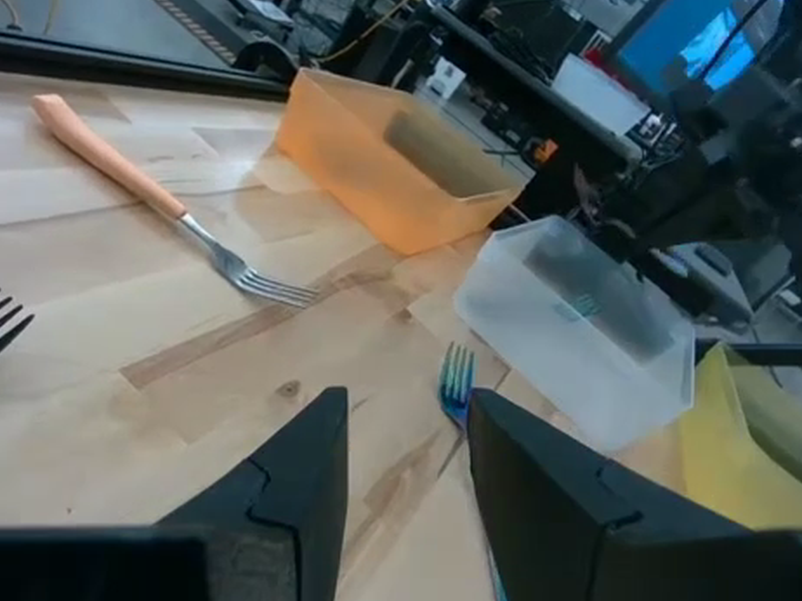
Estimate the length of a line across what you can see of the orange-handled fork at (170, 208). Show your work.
Actual size ≈ 19.5 cm
Opposite edges: (32, 103), (298, 306)
Size in the image = √((298 - 32)² + (306 - 103)²) = 335 px
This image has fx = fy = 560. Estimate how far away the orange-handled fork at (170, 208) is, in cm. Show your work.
Depth = focal length · actual size / size in the image = 560 · 19.5 / 335 = 32.6 cm
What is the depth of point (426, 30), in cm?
115.8
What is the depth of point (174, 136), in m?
0.413
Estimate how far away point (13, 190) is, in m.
0.277
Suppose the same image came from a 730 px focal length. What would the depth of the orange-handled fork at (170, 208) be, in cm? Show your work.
Depth = focal length · actual size / size in the image = 730 · 19.5 / 335 = 42.5 cm
